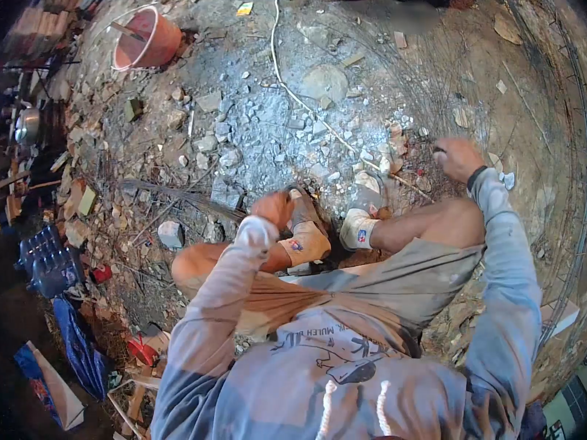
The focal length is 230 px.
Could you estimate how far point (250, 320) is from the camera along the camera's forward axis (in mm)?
438

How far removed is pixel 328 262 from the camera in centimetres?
74.9

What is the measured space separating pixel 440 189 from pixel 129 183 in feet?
4.094

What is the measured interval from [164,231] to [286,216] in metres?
0.602

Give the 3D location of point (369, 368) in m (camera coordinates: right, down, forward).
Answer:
(0.081, 0.163, 0.197)

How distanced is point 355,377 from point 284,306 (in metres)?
0.301

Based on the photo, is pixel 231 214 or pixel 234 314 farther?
pixel 231 214

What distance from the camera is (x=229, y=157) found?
699 millimetres

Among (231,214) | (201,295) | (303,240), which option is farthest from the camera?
(231,214)

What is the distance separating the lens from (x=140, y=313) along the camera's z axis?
3.332ft

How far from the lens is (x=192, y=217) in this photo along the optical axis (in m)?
0.801

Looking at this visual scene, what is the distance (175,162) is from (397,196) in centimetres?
80.7

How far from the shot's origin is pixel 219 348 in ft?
0.836

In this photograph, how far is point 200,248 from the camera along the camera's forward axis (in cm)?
47.4

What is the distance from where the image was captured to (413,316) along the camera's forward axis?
0.360 meters

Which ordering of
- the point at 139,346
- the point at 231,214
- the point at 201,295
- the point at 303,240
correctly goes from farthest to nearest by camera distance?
the point at 139,346
the point at 231,214
the point at 303,240
the point at 201,295

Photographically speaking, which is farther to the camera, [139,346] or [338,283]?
[139,346]

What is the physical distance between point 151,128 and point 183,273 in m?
0.686

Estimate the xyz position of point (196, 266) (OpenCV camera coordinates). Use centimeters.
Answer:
(-20.6, 9.8, 44.2)

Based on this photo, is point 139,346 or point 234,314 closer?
point 234,314

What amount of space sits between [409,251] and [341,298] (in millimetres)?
168

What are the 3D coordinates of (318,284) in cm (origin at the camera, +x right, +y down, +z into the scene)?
(7.7, 20.5, 69.6)

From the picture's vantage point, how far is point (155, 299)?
957mm
